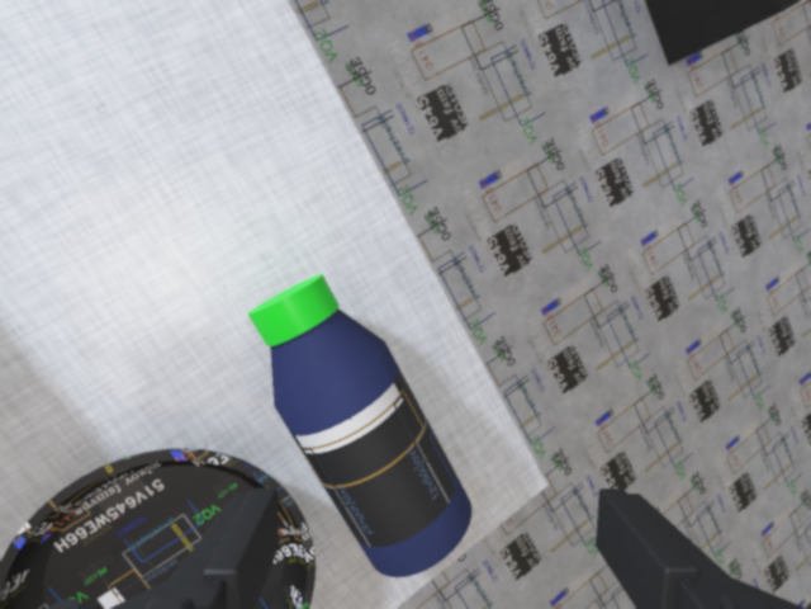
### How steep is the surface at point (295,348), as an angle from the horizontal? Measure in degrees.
36

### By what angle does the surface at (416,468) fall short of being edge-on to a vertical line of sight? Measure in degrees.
69

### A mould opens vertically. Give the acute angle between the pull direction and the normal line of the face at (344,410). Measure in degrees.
8

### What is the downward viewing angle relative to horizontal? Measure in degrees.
71

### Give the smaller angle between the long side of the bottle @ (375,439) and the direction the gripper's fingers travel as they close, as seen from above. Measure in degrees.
62

